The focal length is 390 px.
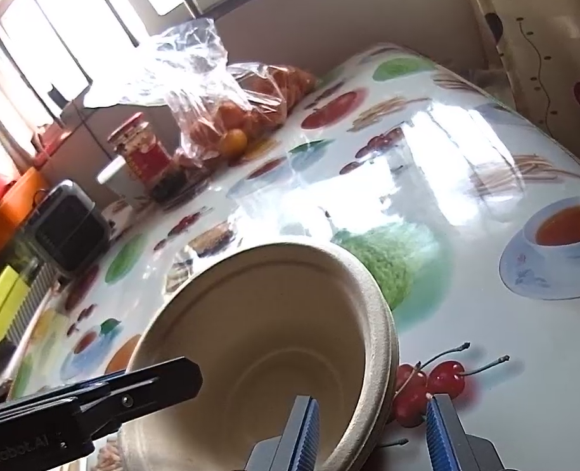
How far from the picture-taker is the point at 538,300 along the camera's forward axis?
0.148 meters

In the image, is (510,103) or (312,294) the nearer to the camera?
(312,294)

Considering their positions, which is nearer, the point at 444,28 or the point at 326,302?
the point at 326,302

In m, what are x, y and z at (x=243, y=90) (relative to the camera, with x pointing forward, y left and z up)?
(0.542, 0.074, 0.212)

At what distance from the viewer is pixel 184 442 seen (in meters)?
0.156

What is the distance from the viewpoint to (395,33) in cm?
65.1

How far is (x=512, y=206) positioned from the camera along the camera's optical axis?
7.80 inches

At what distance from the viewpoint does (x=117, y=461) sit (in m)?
0.228

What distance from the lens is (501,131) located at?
0.845ft

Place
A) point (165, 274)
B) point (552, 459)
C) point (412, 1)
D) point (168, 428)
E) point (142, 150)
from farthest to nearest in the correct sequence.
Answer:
point (412, 1) → point (142, 150) → point (165, 274) → point (168, 428) → point (552, 459)

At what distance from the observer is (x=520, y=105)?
428 millimetres

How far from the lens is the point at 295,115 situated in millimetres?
558

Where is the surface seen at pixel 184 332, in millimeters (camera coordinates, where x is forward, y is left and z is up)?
(189, 55, -47)

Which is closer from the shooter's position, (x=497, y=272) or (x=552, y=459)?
(x=552, y=459)

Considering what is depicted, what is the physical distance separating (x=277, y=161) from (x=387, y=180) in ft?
0.591

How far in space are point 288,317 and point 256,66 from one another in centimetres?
50.1

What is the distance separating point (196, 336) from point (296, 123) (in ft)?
1.295

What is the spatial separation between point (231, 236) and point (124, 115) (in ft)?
1.986

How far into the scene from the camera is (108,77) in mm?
573

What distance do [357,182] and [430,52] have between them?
51.3 cm

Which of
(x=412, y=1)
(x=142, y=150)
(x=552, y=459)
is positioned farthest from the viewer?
(x=412, y=1)

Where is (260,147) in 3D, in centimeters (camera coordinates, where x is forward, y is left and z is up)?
(51.8, 4.3, 11.9)

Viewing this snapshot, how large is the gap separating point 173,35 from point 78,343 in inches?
18.48
